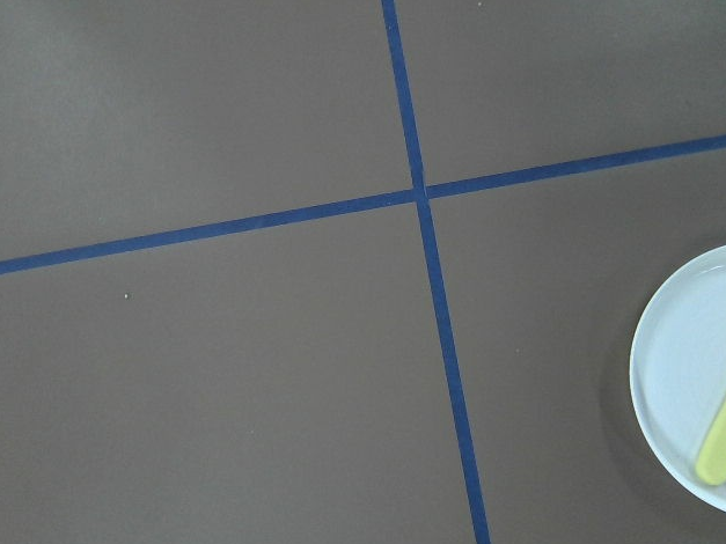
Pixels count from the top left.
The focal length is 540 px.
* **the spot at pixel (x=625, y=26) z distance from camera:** 41 cm
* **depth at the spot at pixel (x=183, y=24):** 43 cm
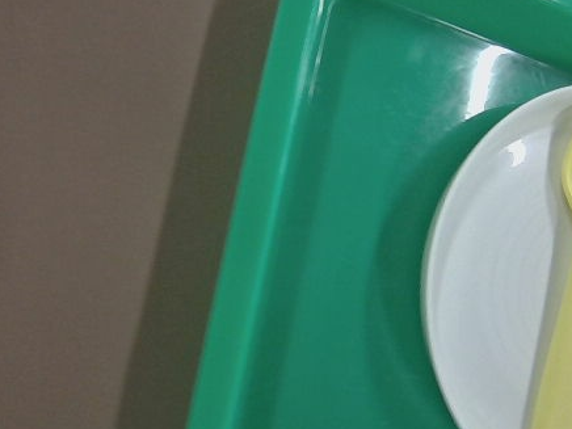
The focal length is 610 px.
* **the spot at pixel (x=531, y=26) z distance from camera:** 25 cm
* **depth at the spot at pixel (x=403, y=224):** 25 cm
